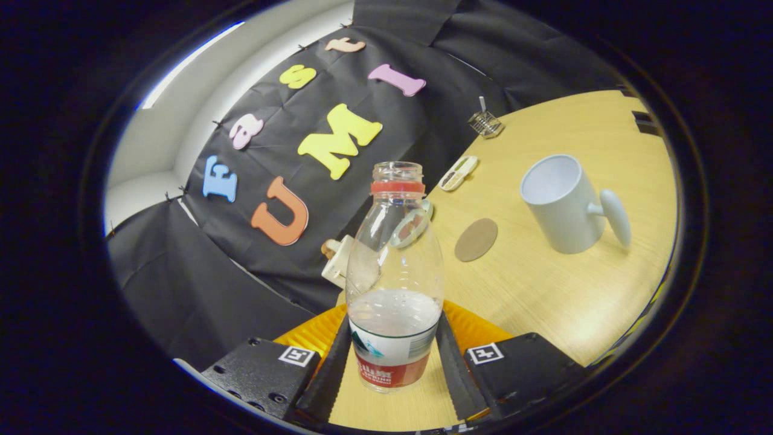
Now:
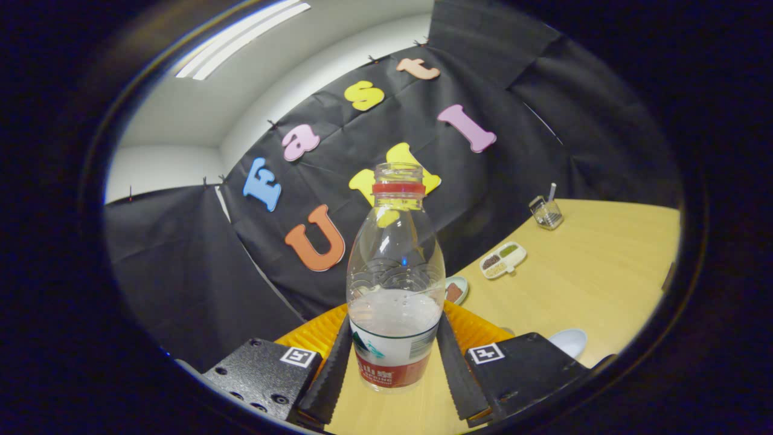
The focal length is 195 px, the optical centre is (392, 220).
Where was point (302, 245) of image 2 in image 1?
[268, 223]
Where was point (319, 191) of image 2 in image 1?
[271, 166]
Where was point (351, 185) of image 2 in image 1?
[300, 151]
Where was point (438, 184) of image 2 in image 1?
[380, 129]
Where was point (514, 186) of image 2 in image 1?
[455, 121]
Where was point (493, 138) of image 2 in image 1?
[422, 83]
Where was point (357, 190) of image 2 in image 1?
[307, 153]
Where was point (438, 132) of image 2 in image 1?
[370, 88]
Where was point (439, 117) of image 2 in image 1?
[370, 76]
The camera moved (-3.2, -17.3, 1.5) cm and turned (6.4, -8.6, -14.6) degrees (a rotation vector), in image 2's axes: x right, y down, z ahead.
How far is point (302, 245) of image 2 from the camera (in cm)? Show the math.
Same point in image 1: (268, 223)
Lens distortion: too large to triangulate
Depth ~ 87.4 cm
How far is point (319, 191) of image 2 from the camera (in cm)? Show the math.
Same point in image 1: (271, 166)
Lens distortion: too large to triangulate
Depth ~ 87.1 cm
